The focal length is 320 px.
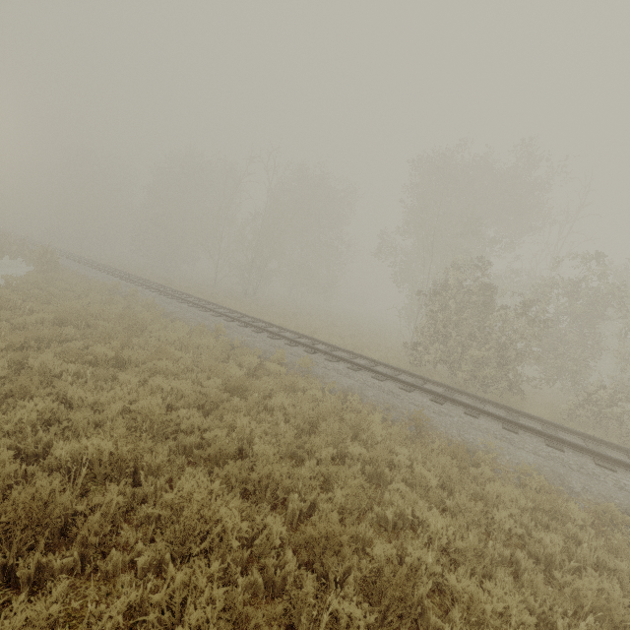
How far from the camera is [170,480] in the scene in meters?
4.87

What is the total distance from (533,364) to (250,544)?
17.6 meters

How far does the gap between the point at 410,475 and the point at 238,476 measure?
341 centimetres

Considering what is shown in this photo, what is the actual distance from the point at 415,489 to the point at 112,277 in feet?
74.7

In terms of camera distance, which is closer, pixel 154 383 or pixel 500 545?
pixel 500 545

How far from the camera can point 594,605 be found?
12.5ft

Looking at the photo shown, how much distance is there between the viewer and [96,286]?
57.4 feet

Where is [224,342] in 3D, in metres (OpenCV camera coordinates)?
(-3.41, 1.03, 11.94)

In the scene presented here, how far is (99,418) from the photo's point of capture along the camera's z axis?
540 cm

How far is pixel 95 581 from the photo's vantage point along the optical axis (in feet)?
10.6

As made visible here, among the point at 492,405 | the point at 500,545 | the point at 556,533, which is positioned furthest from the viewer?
the point at 492,405

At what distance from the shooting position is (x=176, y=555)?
351 cm

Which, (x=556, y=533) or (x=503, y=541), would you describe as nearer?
(x=503, y=541)

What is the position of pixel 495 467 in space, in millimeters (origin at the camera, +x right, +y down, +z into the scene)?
(4057, 3416, 7074)

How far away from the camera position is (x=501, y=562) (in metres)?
4.73

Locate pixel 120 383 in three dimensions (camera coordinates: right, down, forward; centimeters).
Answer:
(-437, 154, 708)

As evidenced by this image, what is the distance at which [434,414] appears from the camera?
8961 mm

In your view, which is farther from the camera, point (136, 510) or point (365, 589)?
point (136, 510)

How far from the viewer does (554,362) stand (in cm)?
1453

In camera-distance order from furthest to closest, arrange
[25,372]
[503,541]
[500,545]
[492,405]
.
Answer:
1. [492,405]
2. [25,372]
3. [503,541]
4. [500,545]

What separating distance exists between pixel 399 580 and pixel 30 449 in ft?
17.0
